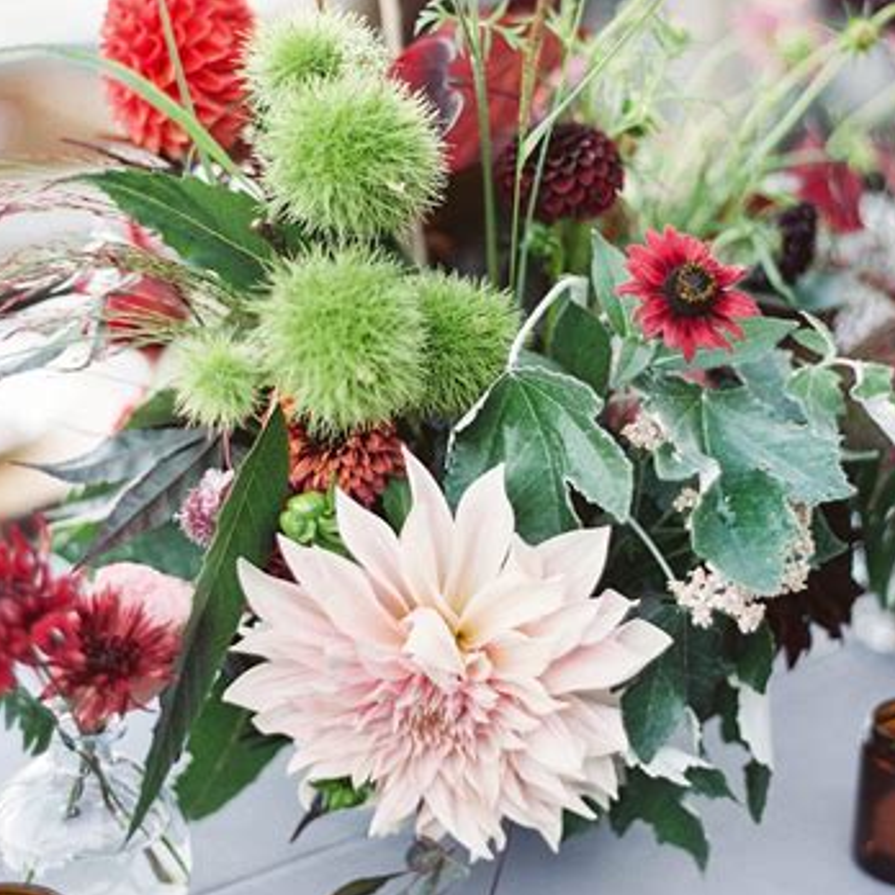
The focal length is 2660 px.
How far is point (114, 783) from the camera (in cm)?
101.7
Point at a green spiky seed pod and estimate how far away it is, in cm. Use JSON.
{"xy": [351, 158], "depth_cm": 96.7}
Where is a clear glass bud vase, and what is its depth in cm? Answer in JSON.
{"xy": [93, 842], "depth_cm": 101.6}
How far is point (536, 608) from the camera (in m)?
0.945
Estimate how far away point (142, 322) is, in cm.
103.4
